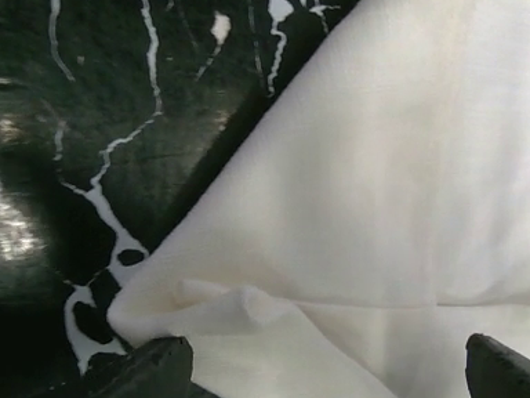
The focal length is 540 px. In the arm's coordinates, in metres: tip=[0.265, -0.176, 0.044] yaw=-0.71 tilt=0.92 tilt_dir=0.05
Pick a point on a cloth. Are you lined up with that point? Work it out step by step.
Cloth: at (406, 206)
Spot straight below the gripper: (271, 322)
Gap right in the image ~ 0.068 m
Gap up in the image ~ 0.030 m
Image right, in the arm's axes = (cos(yaw), sin(yaw)) = (cos(-0.71), sin(-0.71)) = (0.758, -0.652)
Image up, in the arm's axes = (-sin(yaw), cos(yaw)) = (0.652, 0.758)
Move = gap right * image right + gap up * image up = 0.068 * (0.758, -0.652) + 0.030 * (0.652, 0.758) = (0.071, -0.022) m
Target = tip + move = (0.265, -0.176) + (0.071, -0.022) = (0.336, -0.198) m
Length of the move = sqrt(0.071**2 + (-0.022)**2) = 0.074 m
Lined up (within 0.02 m)? 0.074 >= 0.02, so no
